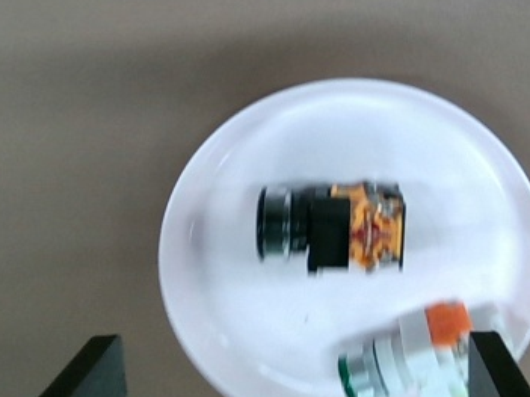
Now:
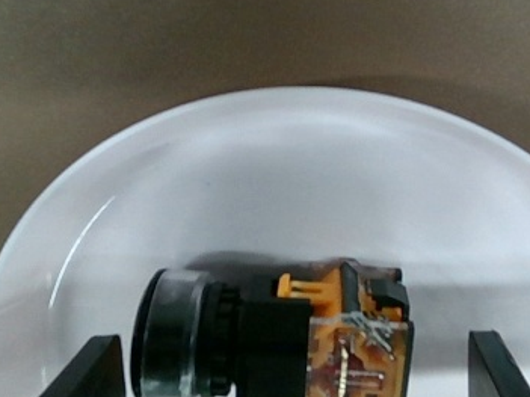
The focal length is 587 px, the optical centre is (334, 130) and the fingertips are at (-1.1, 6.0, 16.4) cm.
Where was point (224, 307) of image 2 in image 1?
[303, 203]
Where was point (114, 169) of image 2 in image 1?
[235, 133]
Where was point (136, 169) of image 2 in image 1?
[245, 135]
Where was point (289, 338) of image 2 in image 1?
[338, 213]
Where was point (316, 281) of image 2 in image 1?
[351, 188]
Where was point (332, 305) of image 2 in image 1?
[361, 198]
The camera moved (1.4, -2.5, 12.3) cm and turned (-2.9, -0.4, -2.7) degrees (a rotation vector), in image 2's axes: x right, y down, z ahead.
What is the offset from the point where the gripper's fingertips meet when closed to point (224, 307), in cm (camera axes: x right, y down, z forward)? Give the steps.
Same point in image 1: (303, 203)
Lens distortion: small
Without the rotation = (303, 203) rotated by (2.9, 0.4, 2.7) degrees = (305, 172)
Shift in y = 172 - 307 = -135 px
Pixels from centre = 172 - 130 = 42 px
Depth = (focal length · move down - pixels from centre · move ahead) / shift = (587 · (-2.5) - 42 · 12.3) / (-135) = (-1467.5 - 516.6) / (-135) = -1984.1 / (-135) = 14.7 cm
Right of the camera = (x - centre x) · depth / focal length = (224 - 334) · 14.7 / 587 = -2.8 cm
Down from the camera = (y - centre y) · depth / focal length = (307 - 130) · 14.7 / 587 = 4.4 cm
From the fingertips = (right, down, depth) - fingertips = (-2.8, 4.4, 14.7) - (-1.1, 6.0, 16.4) = (-1.7, -1.6, -1.7) cm
Between the fingers? maybe
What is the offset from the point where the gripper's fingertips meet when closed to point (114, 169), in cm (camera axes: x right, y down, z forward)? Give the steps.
Same point in image 1: (235, 133)
Lens distortion: small
Without the rotation = (235, 133) rotated by (2.9, 0.4, 2.7) degrees = (240, 99)
Shift in x = 240 - 114 = 126 px
Pixels from centre = 240 - 334 = -94 px
Depth = (focal length · move right - pixels from centre · move ahead) / shift = (587 · 1.4 - (-94) · 12.3) / 126 = (821.8 - (-1156.2)) / 126 = 1978 / 126 = 15.7 cm
Right of the camera = (x - centre x) · depth / focal length = (114 - 334) · 15.7 / 587 = -5.9 cm
Down from the camera = (y - centre y) · depth / focal length = (169 - 130) · 15.7 / 587 = 1.0 cm
From the fingertips = (right, down, depth) - fingertips = (-5.9, 1.0, 15.7) - (-1.1, 6.0, 16.4) = (-4.8, -5.0, -0.7) cm
Between the fingers? no
